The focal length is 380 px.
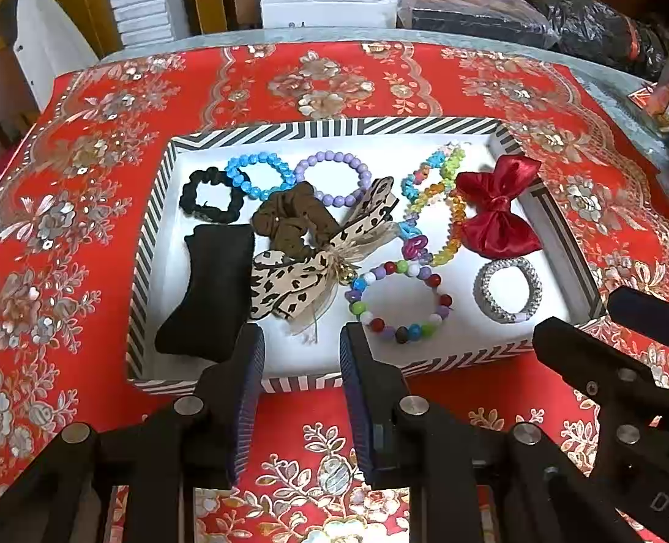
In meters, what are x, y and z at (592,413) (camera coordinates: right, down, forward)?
(0.196, 0.111, 0.221)

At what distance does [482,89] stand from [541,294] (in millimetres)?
316

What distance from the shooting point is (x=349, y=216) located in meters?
0.31

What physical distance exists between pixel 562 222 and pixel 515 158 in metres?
0.08

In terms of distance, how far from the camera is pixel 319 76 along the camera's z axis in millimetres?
437

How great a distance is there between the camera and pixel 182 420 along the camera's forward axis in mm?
75

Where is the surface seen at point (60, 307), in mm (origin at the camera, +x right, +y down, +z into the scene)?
(-227, 36, 255)

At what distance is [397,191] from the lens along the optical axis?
12.77 inches

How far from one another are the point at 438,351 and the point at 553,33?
715 mm

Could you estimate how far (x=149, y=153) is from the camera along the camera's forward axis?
0.35m

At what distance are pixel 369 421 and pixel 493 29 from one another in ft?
2.44

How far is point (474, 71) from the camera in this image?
1.528ft

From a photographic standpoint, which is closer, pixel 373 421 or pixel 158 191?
pixel 373 421

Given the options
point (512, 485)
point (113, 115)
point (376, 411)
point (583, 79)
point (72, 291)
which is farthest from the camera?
point (583, 79)

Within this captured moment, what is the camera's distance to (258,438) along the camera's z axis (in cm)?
21.7

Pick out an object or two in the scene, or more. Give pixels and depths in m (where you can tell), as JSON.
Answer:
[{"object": "brown scrunchie", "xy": [297, 216], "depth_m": 0.274}, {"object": "black scrunchie", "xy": [205, 194], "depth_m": 0.319}, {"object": "multicolour bead bracelet", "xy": [398, 301]}, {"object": "silver bracelet", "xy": [508, 289]}, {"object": "leopard-print bow", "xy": [322, 255], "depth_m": 0.260}, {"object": "black bow", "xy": [209, 292], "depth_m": 0.228}]

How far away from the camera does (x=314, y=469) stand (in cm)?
20.9

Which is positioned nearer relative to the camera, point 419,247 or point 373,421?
point 373,421
